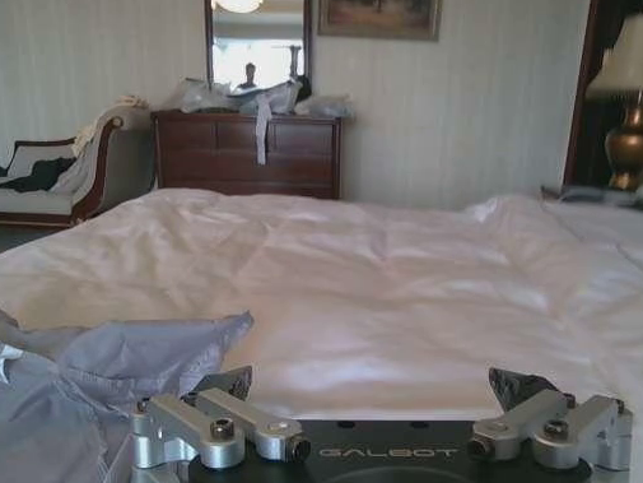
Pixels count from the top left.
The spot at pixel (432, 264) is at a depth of 101.1 cm.
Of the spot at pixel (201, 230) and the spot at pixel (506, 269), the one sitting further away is the spot at pixel (201, 230).
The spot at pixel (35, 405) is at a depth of 46.7 cm.
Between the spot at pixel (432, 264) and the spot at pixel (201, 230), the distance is 57.4 cm.
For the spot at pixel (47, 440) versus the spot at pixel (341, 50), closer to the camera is the spot at pixel (47, 440).
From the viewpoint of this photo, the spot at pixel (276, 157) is 314.8 cm away.
